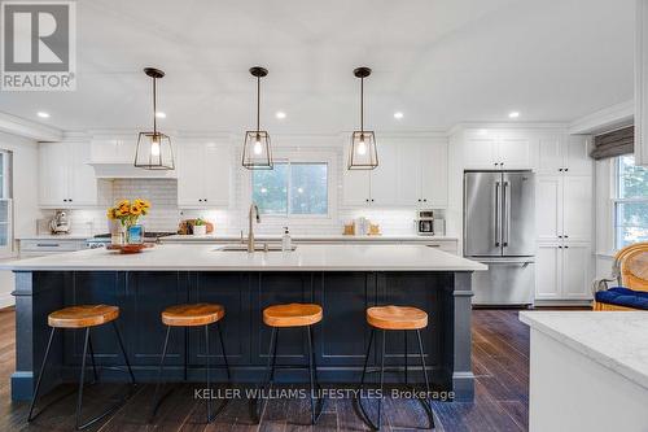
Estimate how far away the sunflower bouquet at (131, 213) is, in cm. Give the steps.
Edge pixels: (115, 221), (143, 199)
Physical size ≈ 31.0 cm
Size in pixels = sqrt((143 - 115)^2 + (221 - 199)^2) = 36 px
Focal length ≈ 320 px
Depth = focal length * physical size / size in pixels = 320 * 31.0 / 36 = 275.6 cm
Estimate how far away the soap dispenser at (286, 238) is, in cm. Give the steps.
Edge pixels: (286, 226), (287, 251)
Physical size ≈ 22.3 cm
Size in pixels = sqrt((287 - 286)^2 + (251 - 226)^2) = 25 px
Depth = focal length * physical size / size in pixels = 320 * 22.3 / 25 = 285.4 cm
